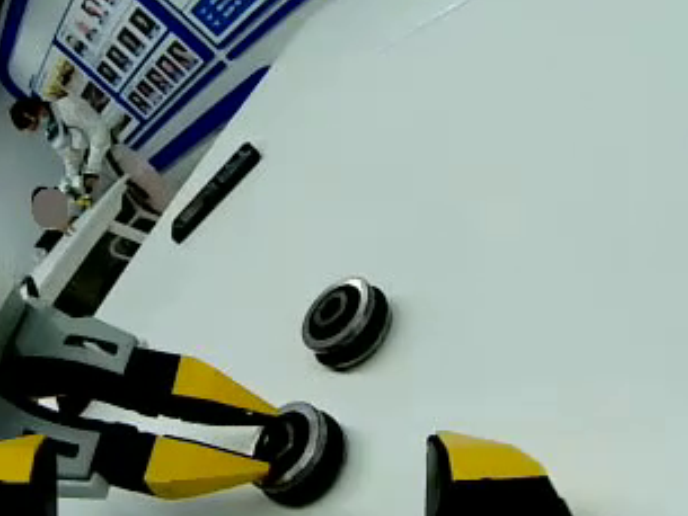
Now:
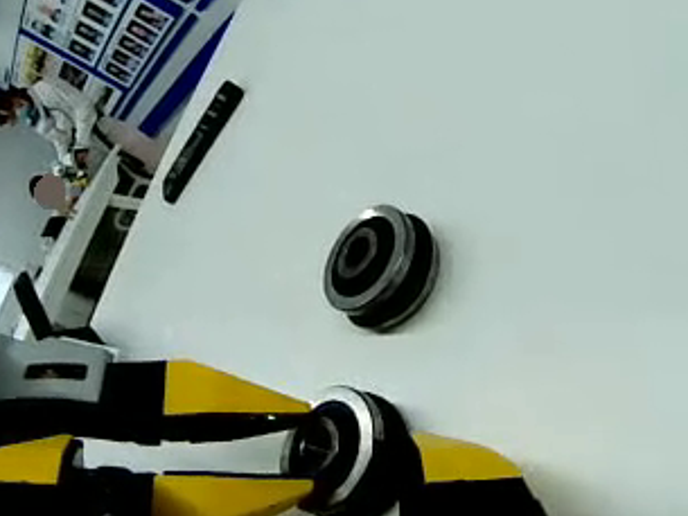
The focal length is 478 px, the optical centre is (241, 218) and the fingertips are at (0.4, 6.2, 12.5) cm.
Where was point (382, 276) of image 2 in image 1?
[345, 328]
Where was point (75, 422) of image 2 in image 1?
[97, 387]
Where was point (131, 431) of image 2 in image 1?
[138, 404]
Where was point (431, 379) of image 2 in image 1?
[369, 407]
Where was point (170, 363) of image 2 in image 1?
[183, 357]
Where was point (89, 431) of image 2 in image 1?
[104, 397]
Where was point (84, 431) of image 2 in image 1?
[101, 396]
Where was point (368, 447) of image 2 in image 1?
[312, 448]
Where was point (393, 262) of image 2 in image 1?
[355, 320]
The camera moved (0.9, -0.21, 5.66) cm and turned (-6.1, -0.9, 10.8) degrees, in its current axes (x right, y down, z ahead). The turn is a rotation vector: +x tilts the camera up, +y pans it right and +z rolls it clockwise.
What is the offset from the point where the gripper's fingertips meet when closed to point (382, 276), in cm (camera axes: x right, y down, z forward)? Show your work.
In image 1: (345, 328)
Lens distortion: too large to triangulate
Depth: about 15.1 cm
Right of the camera: about 4.6 cm
Down from the camera: about 1.9 cm
Offset = (right, down, depth) - fingertips = (4.6, 1.9, 15.1) - (0.4, 6.2, 12.5) = (4.2, -4.3, 2.6) cm
Between the fingers? no
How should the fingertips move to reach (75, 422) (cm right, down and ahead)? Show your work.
In image 1: (97, 387)
Lens distortion: too large to triangulate
Depth: about 14.6 cm
Right of the camera: about -5.7 cm
Down from the camera: about 7.0 cm
Offset = (right, down, depth) - fingertips = (-5.7, 7.0, 14.6) - (0.4, 6.2, 12.5) = (-6.1, 0.8, 2.1) cm
Between the fingers? no
